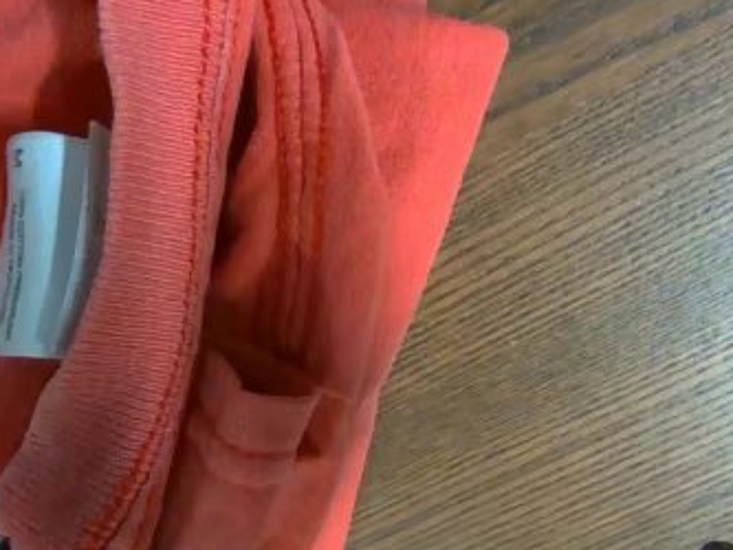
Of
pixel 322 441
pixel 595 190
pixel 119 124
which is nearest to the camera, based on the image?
pixel 119 124

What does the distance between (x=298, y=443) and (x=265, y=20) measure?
0.214ft

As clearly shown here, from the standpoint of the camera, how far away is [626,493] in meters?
0.168

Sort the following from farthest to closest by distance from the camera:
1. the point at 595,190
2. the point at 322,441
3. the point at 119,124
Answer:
the point at 595,190
the point at 322,441
the point at 119,124

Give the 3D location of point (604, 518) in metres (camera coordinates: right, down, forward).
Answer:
(0.057, 0.058, 0.169)

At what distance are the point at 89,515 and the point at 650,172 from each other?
12.6cm

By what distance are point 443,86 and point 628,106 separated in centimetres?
4.7

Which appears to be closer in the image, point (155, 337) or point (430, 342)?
point (155, 337)

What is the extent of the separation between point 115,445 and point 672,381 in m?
0.121

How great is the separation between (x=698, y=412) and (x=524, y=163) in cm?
7.0

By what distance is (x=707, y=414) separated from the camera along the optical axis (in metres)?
0.162

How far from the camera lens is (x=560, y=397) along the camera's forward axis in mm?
164

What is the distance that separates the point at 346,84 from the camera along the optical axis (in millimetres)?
114

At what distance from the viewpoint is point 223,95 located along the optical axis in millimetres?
105

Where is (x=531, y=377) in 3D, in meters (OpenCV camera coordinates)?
(0.038, 0.024, 0.163)

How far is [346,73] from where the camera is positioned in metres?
0.115

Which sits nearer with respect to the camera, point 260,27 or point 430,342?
point 260,27

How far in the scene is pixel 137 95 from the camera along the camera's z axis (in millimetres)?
97

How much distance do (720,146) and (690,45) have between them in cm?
2.2

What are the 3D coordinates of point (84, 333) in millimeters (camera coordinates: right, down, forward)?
(-39, 8, 98)

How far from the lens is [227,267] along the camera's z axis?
116mm

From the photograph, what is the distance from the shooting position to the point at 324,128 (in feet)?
0.370

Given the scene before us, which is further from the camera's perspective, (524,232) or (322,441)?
(524,232)
